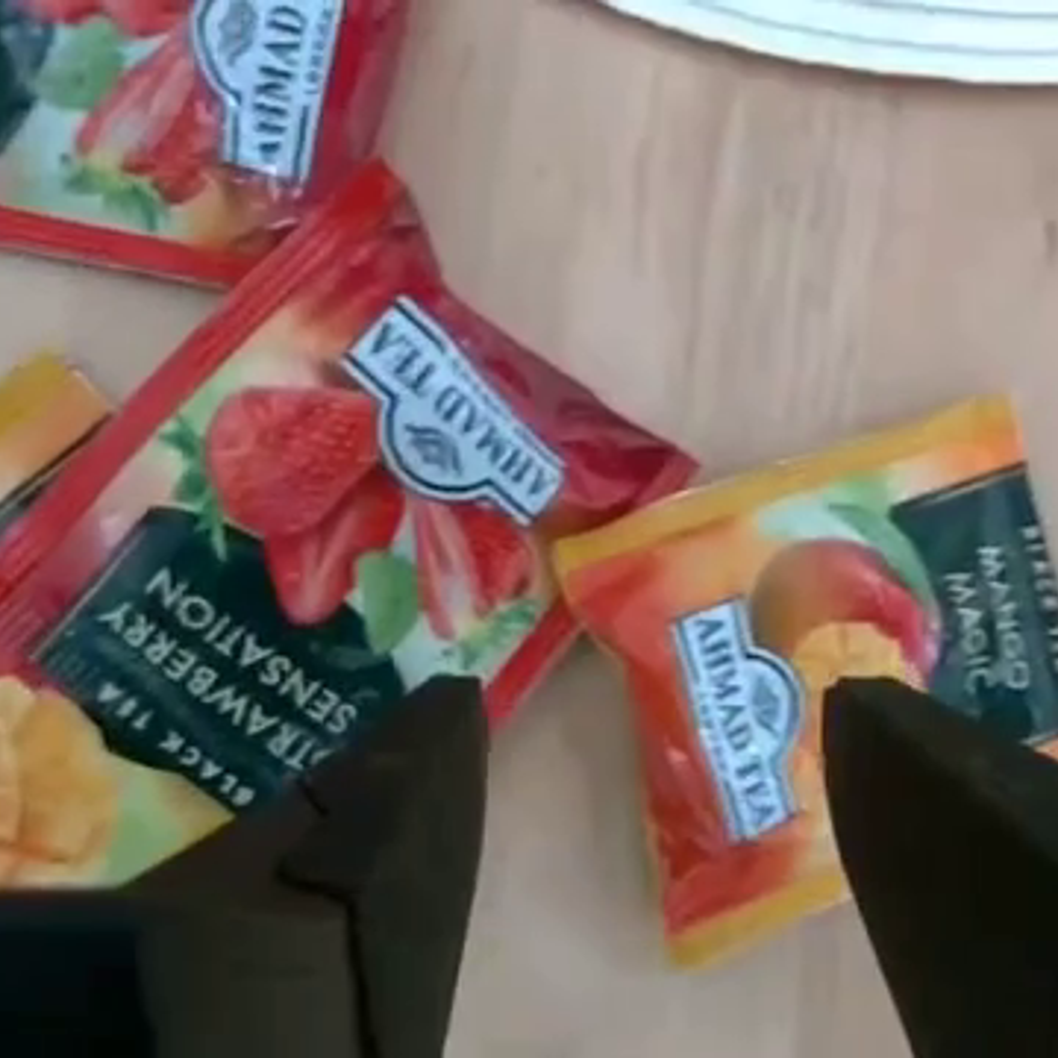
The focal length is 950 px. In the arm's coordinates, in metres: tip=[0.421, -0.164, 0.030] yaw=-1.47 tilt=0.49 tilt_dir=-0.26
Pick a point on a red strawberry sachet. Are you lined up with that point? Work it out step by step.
Red strawberry sachet: pixel (310, 545)
Going straight down, the gripper lands at: (611, 683)
Gap right in the image ~ -0.040 m
Gap up in the image ~ 0.018 m
Image right, in the arm's axes = (cos(yaw), sin(yaw)) = (cos(-1.47), sin(-1.47)) = (0.101, -0.995)
Image up, in the arm's axes = (-sin(yaw), cos(yaw)) = (0.995, 0.101)
Move = gap right * image right + gap up * image up = -0.040 * (0.101, -0.995) + 0.018 * (0.995, 0.101) = (0.014, 0.042) m
New position = tip + move = (0.421, -0.164) + (0.014, 0.042) = (0.435, -0.122) m
Length of the move = sqrt(0.014**2 + 0.042**2) = 0.044 m
Lined up (within 0.02 m)? 0.044 >= 0.02, so no
